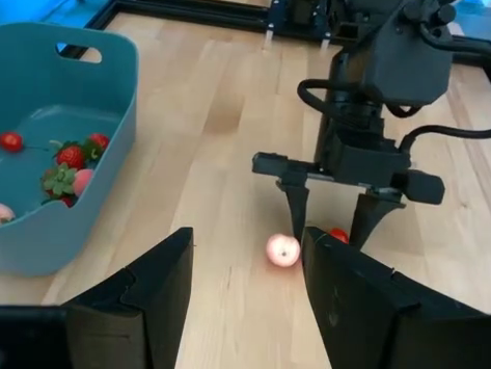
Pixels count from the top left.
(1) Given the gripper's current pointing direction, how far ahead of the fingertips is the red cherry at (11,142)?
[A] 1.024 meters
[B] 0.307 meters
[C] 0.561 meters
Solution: B
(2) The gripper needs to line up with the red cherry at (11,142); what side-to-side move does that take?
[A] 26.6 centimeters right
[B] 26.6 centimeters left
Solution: B
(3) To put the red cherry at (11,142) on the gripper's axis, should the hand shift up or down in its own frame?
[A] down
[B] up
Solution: A
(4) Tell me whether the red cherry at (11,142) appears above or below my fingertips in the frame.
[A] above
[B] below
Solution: A
